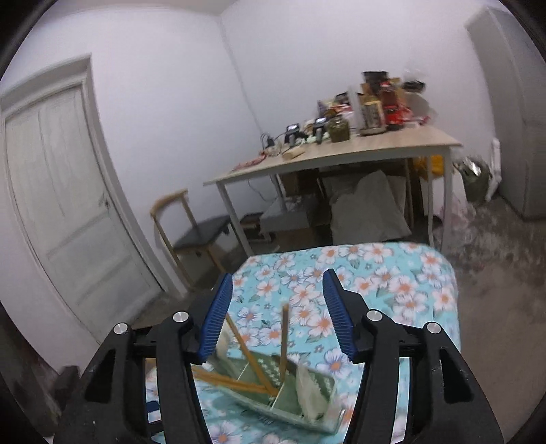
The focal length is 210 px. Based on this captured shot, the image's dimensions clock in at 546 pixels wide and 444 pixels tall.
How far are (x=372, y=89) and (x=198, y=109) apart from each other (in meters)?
1.440

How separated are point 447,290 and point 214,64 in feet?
8.161

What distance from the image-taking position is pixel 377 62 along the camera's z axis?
1.268 meters

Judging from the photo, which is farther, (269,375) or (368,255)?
(368,255)

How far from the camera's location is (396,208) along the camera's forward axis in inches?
46.41

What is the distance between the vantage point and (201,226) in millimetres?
1424

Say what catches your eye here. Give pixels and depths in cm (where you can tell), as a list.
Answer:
- light wooden chopstick (284, 340)
- flower-printed blue tabletop (392, 273): 40.8 cm

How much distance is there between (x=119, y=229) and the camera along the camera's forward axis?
1265 millimetres

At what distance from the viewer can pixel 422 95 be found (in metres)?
1.233

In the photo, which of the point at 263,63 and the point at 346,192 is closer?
the point at 346,192

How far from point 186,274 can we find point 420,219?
1728mm

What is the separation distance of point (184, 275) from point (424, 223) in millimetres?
1734

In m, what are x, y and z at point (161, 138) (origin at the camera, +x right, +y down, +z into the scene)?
(-0.877, -0.643, 1.294)

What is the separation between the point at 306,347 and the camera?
334mm

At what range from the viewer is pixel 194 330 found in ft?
0.232

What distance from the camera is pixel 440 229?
111.1cm

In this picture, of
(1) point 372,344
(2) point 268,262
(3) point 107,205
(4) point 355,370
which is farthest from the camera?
(3) point 107,205

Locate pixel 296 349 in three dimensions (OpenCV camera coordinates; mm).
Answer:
(32, 228, 336)
